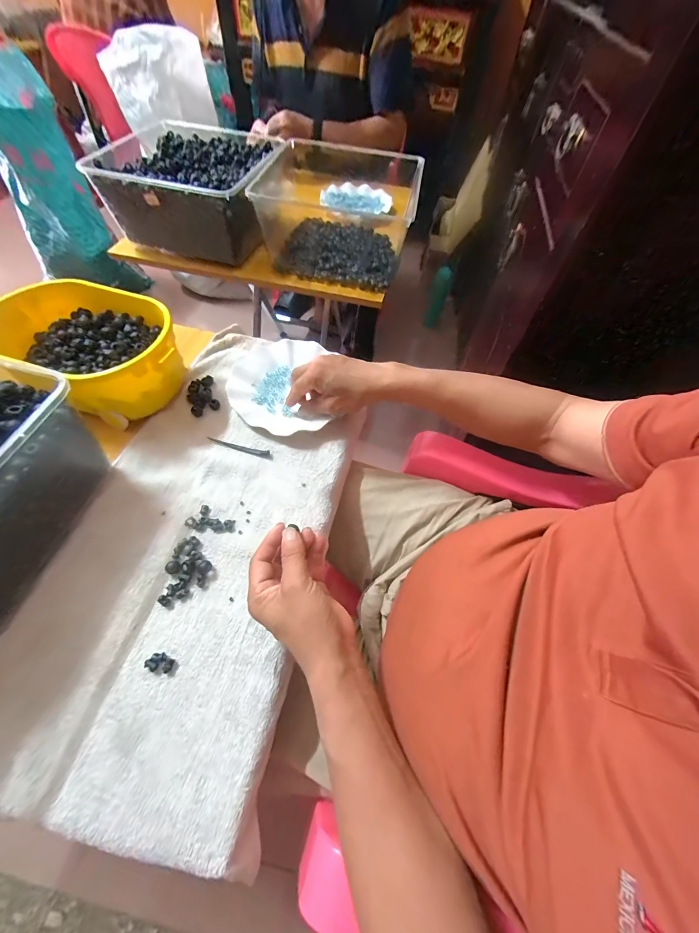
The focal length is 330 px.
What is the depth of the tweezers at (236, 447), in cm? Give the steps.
Opposite edges: (208, 440), (271, 454)
Physical span across the line of sight ~ 8.9 cm
Apparent span = sqrt((271 - 208)**2 + (454 - 440)**2) = 65 px
Depth = focal length * physical span / apparent span = 330 * 8.9 / 65 = 45.2 cm
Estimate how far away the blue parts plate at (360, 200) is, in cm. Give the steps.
Opposite edges: (319, 195), (392, 203)
Physical span across the line of sight ~ 19.1 cm
Apparent span = sqrt((392 - 319)**2 + (203 - 195)**2) = 73 px
Depth = focal length * physical span / apparent span = 330 * 19.1 / 73 = 86.3 cm
